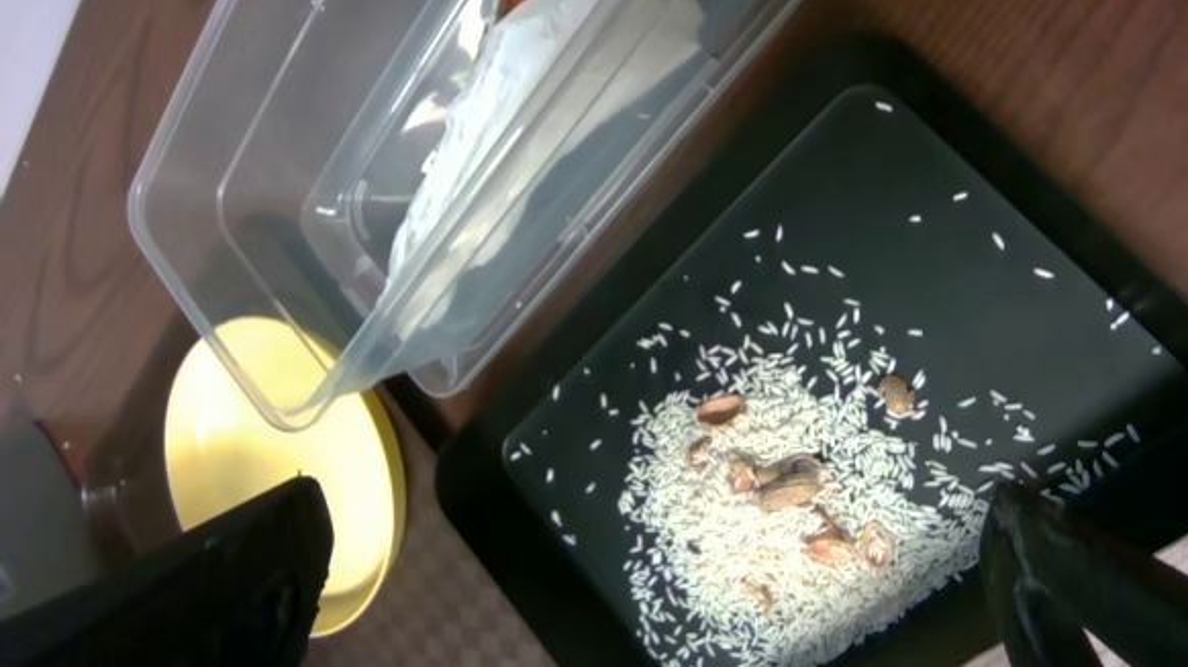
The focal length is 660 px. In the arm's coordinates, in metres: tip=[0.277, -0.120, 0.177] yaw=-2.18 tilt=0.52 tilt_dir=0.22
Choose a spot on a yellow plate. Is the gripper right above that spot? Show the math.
Yellow plate: pixel (233, 455)
Where the gripper would land: (827, 348)
Offset right in the image ≈ -0.357 m
Offset up in the image ≈ -0.094 m
Image right, in the arm's axes = (cos(yaw), sin(yaw)) = (cos(-2.18), sin(-2.18)) = (-0.572, -0.820)
Image up, in the arm's axes = (-sin(yaw), cos(yaw)) = (0.820, -0.572)
Move = offset right * image right + offset up * image up = -0.357 * (-0.572, -0.820) + (-0.094) * (0.820, -0.572) = (0.127, 0.347) m
New position = tip + move = (0.277, -0.120) + (0.127, 0.347) = (0.404, 0.227) m
Distance to move = sqrt(0.127^2 + 0.347^2) = 0.370 m
Lined up (within 0.02 m)? 0.370 >= 0.02, so no
